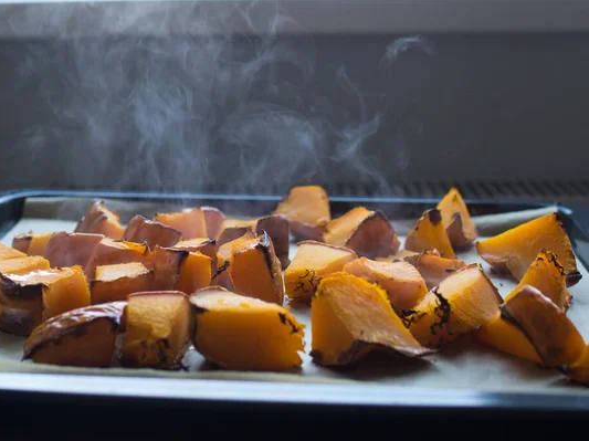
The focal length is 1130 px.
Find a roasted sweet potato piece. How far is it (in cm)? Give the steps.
Location: (356, 322)
Endpoints: (312, 303), (428, 353)
Span in the image = sqrt((428 - 312)**2 + (353 - 303)**2) = 126 px
True span ~ 6.0 cm
Depth = focal length * true span / span in the image = 1130 * 6.0 / 126 = 53.8 cm
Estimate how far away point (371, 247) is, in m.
0.700
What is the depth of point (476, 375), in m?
0.542
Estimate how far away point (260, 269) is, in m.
0.598
